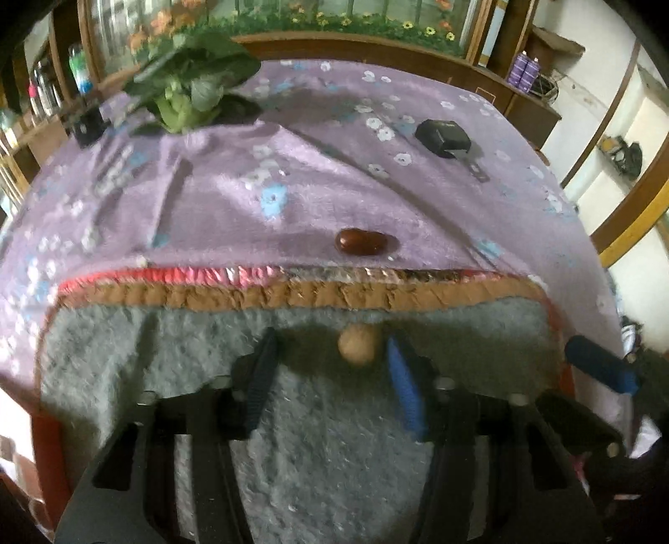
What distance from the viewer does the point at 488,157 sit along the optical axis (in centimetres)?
24.8

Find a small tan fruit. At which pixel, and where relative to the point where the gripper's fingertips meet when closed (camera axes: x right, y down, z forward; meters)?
(356, 345), offset (0.011, -0.003, -0.020)

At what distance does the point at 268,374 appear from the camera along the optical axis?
99mm

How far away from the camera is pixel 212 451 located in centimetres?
4.7

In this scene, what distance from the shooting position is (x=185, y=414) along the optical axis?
0.205 feet

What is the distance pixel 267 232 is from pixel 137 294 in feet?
0.30

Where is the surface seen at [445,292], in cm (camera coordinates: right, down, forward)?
(6.7, 1.1, 14.0)

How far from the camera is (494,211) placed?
198 millimetres

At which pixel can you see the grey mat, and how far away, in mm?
(126, 356), 105 mm

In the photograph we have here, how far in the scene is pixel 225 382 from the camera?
0.08 m

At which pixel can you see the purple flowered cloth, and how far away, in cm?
(293, 176), 16.8 cm

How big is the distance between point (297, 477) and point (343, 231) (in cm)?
13.8

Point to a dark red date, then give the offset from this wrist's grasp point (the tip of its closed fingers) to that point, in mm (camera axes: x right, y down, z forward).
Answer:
[361, 241], offset (18, -54, 23)

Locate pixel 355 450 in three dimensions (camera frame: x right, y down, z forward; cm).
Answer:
(1.1, 8.5, 10.2)

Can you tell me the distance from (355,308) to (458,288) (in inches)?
2.57

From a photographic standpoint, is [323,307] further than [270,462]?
Yes

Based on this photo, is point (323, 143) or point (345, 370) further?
point (323, 143)

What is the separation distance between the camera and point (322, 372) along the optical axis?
0.12 meters

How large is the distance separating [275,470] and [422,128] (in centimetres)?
30.9

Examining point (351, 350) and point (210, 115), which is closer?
point (351, 350)

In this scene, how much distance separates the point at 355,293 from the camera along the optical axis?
5.37 inches
